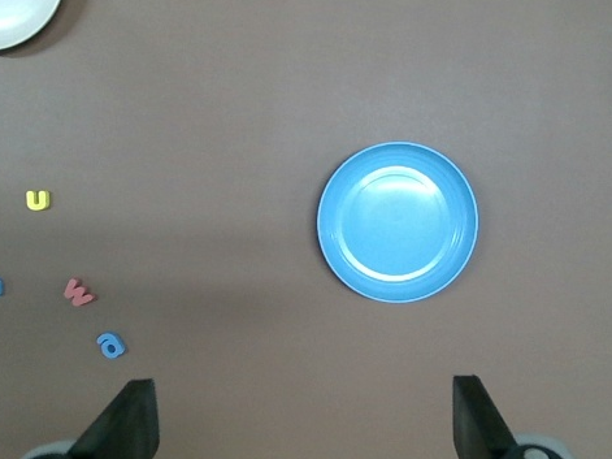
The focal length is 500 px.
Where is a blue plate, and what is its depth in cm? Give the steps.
Position in the image: (398, 211)
Edge pixels: (317, 222), (477, 222)
Size in pixels = 477 − 317 = 160 px
Actual size ≈ 19.6 cm
Depth = focal length × actual size / size in pixels = 500 × 19.6 / 160 = 61.2 cm
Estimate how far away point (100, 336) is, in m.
0.632
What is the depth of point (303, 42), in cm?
62.1
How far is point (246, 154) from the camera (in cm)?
62.6
